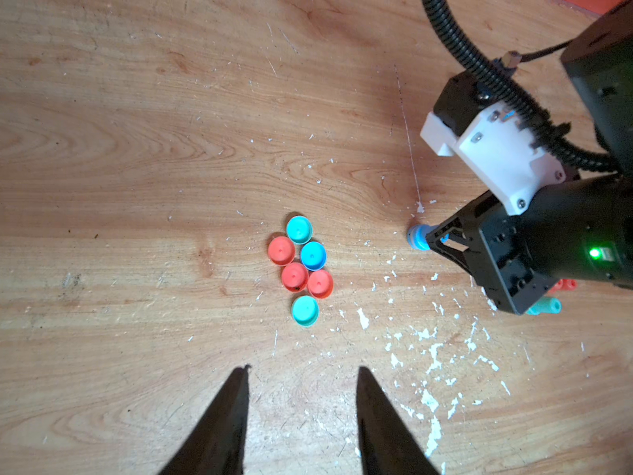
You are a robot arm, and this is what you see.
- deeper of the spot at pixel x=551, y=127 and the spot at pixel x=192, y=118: spot at pixel x=192, y=118
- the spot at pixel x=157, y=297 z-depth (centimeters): 21.8
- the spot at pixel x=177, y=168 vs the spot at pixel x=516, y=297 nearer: spot at pixel x=516, y=297
